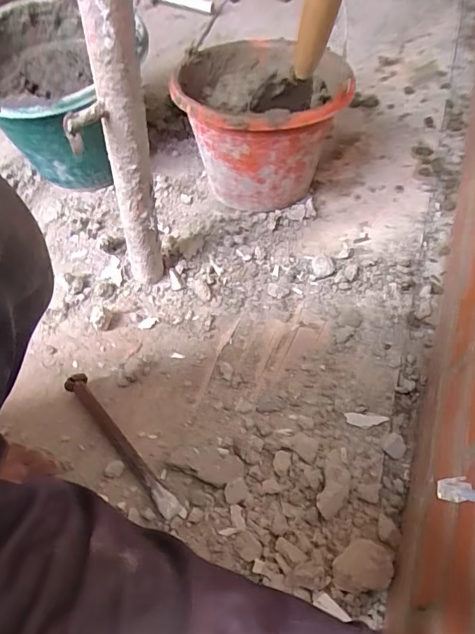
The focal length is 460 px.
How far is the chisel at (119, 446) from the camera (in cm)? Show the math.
Edges: (71, 376), (177, 517)
True size: about 20.3 cm
Size in pixels = sqrt((177 - 71)^2 + (517 - 376)^2) = 176 px
Distance from the camera = focal length * true size / size in pixels = 460 * 20.3 / 176 = 53.1 cm
